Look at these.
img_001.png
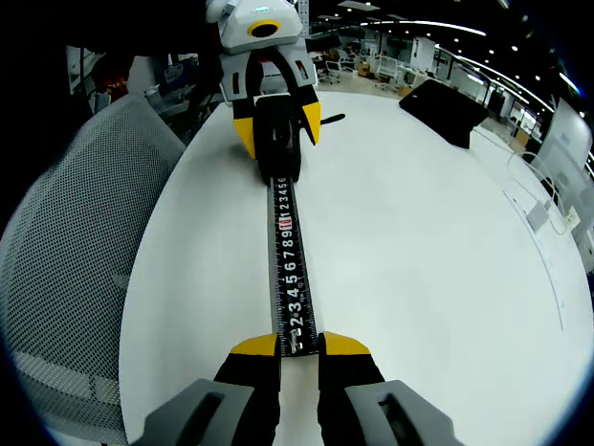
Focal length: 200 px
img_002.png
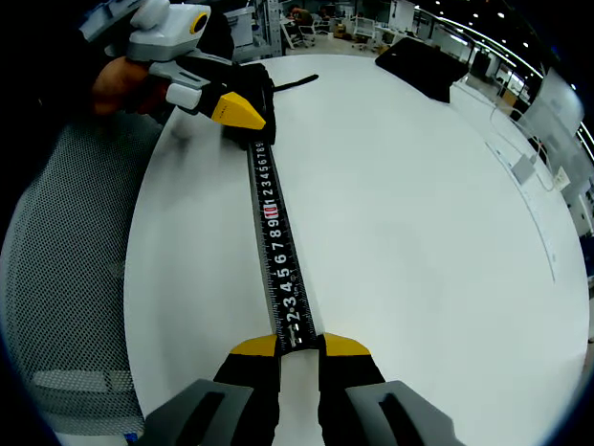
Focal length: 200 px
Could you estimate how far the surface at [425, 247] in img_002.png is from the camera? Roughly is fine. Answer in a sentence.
Looking through the camera, the surface at [425, 247] in img_002.png is about 0.15 m away.
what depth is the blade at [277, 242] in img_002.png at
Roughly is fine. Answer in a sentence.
The blade at [277, 242] in img_002.png sits 0.13 m from the camera.
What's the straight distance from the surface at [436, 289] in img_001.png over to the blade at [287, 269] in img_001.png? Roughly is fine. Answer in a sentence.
The segment joining the surface at [436, 289] in img_001.png and the blade at [287, 269] in img_001.png has a length of 0.13 m.
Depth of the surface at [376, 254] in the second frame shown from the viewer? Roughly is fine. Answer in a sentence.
From the look of it, the surface at [376, 254] in the second frame shown is 0.15 m from the camera.
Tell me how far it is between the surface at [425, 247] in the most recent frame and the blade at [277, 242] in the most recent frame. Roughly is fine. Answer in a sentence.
A straight line from the surface at [425, 247] in the most recent frame to the blade at [277, 242] in the most recent frame would be 0.12 m long.
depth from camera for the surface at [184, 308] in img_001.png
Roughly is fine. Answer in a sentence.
The estimated depth of the surface at [184, 308] in img_001.png from the camera is 0.13 m.
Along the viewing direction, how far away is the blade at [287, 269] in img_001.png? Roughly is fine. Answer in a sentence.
In camera coordinates, the blade at [287, 269] in img_001.png has a depth of 0.14 m.
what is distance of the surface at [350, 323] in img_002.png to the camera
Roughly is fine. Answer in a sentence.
The surface at [350, 323] in img_002.png is at a depth of 0.13 m.
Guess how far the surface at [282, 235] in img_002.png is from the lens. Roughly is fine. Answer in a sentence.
From the look of it, the surface at [282, 235] in img_002.png is 0.14 m from the camera.
